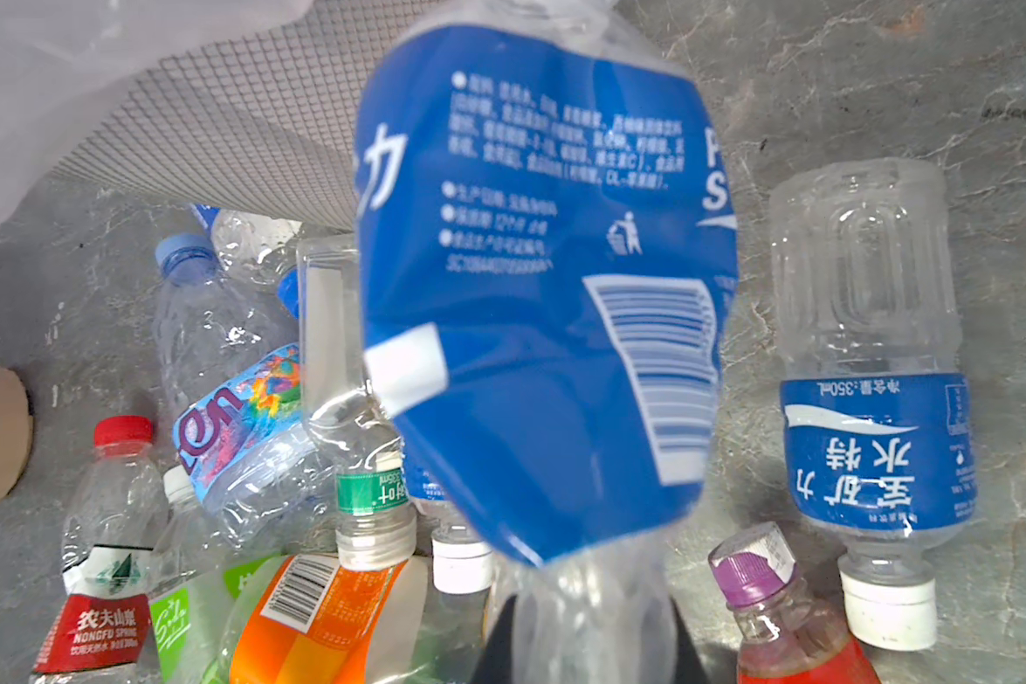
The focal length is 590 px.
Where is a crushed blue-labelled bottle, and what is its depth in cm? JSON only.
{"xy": [549, 226], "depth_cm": 7.9}
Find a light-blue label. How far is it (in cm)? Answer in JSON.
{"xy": [881, 459], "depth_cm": 19.6}
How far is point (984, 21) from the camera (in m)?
0.253
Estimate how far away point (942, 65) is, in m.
0.257
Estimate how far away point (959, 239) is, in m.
0.248
